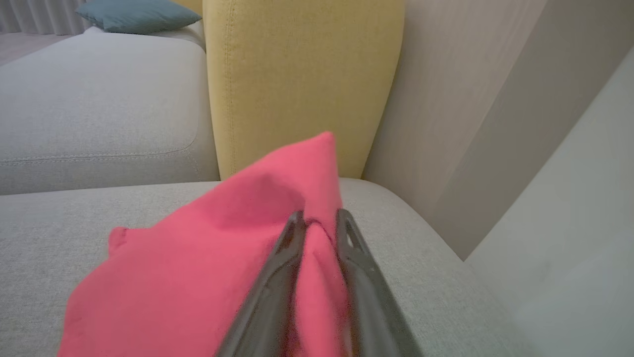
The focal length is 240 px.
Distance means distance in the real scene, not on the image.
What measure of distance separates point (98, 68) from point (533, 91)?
3.080ft

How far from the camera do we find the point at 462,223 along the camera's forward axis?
16.32 inches

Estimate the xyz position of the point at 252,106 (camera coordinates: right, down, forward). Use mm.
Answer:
(-101, -141, 374)

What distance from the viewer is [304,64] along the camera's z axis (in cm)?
35.3

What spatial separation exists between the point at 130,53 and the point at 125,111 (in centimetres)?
50.7

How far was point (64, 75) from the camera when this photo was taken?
55.2cm

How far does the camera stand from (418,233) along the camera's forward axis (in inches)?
12.94

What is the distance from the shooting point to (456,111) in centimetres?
35.5

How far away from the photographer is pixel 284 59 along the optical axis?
0.342 metres

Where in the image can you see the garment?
[198,258]

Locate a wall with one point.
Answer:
(470, 124)

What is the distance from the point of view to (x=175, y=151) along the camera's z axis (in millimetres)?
448

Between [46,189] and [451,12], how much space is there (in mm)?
675

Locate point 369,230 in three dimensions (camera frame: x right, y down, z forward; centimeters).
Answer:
(6.6, 4.1, 30.8)

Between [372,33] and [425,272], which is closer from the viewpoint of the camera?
[425,272]

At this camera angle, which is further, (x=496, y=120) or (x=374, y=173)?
(x=374, y=173)

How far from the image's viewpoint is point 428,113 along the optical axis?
40.2 cm

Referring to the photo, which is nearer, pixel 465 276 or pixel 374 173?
pixel 465 276

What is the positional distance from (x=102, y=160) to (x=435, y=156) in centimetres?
55.1
